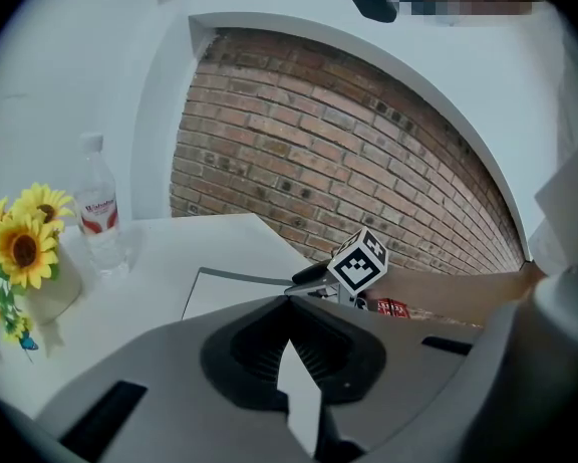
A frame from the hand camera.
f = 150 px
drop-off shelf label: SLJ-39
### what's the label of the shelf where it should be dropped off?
SLJ-39

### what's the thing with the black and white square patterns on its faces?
it's a white cube with black and white fiducial-style markers on it.

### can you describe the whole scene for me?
it's a wide, warped view over a white table, with a gripper in the foreground and a patterned cube just past it. a clear bottle and a pot of yellow flowers sit on the left. behind the table there's a brick wall framed by a white arch.

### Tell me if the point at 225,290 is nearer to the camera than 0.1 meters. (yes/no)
no

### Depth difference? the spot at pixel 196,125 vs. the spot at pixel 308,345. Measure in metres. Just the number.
0.376

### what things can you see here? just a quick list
sunflowers in a pot, a plastic bottle, a marker cube, a brick wall

